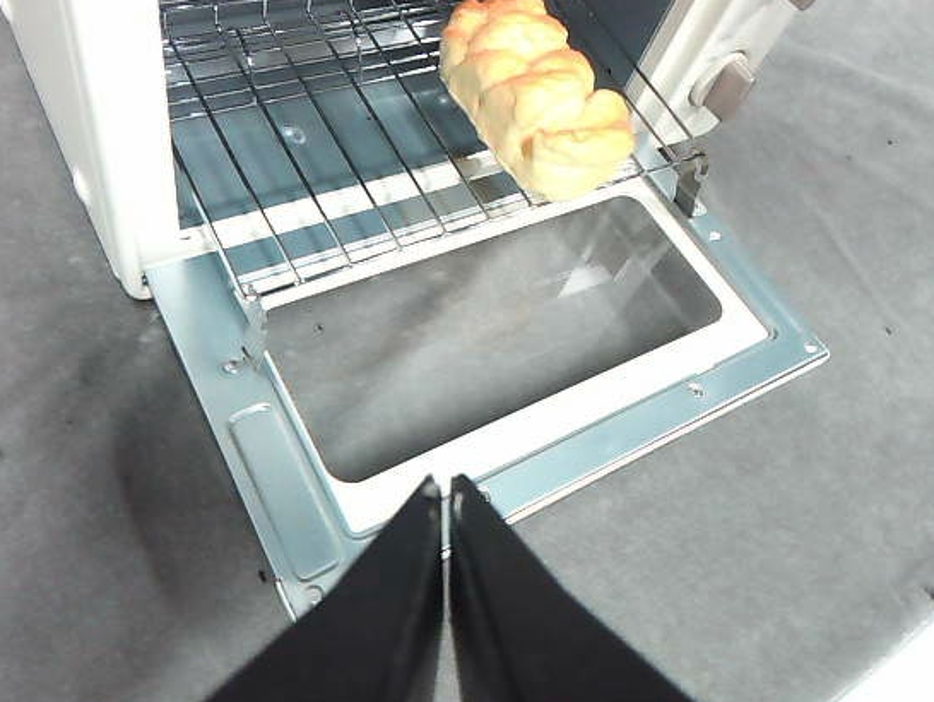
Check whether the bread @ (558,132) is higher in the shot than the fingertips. Yes.
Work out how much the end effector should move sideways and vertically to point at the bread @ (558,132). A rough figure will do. I'd say 2 inches right and 1 inch up.
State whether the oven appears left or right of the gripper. Left, I think.
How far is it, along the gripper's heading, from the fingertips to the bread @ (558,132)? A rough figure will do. Approx. 9 inches.
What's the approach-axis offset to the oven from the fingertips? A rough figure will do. That'd be 10 inches.
